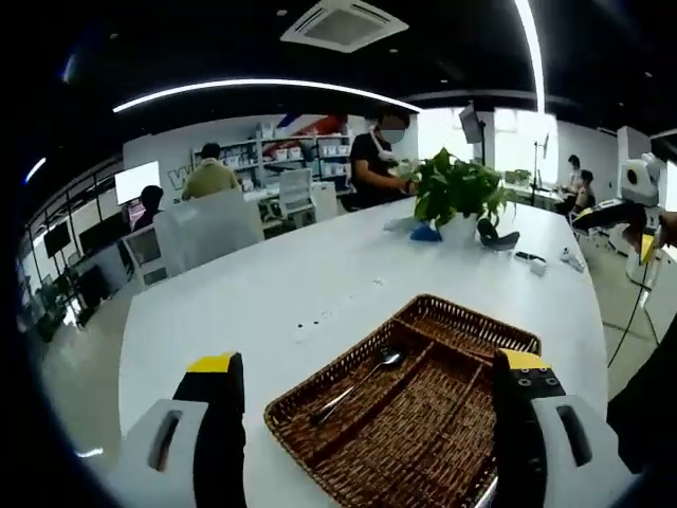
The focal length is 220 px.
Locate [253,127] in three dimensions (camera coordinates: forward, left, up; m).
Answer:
(4.315, 2.601, 3.264)

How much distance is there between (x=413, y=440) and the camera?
0.203 m

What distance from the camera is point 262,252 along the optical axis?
2.597ft

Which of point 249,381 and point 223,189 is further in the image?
point 223,189

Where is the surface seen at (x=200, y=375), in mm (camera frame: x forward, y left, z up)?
(72, 72, -52)

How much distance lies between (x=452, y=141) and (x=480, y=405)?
5.721 metres

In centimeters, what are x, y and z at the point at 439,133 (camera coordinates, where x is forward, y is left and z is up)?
(471.4, -202.9, 319.1)

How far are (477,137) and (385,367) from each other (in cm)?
198.8

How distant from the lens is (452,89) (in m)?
3.493

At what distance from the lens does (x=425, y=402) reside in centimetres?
25.3

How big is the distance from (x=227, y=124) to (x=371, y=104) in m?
3.955

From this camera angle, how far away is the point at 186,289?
0.558 metres

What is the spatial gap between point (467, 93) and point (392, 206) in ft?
14.232

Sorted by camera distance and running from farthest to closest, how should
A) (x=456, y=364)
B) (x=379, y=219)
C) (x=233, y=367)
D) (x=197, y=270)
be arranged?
(x=379, y=219)
(x=197, y=270)
(x=456, y=364)
(x=233, y=367)

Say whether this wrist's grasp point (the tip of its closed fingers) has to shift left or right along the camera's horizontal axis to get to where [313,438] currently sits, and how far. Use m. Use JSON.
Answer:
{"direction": "left", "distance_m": 0.055}

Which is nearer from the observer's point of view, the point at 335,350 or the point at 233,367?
the point at 233,367

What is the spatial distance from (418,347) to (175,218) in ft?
3.299

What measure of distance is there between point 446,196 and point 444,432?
0.606m

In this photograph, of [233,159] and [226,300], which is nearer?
[226,300]

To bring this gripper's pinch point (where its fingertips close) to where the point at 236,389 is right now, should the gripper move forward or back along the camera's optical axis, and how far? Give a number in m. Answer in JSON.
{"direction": "back", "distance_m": 0.049}

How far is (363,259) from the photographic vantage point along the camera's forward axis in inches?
27.03

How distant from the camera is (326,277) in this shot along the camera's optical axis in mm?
598

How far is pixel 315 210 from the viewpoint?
9.693ft

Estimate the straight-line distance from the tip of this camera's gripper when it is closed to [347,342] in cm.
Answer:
27.6

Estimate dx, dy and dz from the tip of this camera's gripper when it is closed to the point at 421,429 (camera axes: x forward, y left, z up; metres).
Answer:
(0.092, -0.082, -0.165)

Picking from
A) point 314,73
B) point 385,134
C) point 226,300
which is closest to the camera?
point 226,300

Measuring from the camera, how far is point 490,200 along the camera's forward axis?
0.538 metres
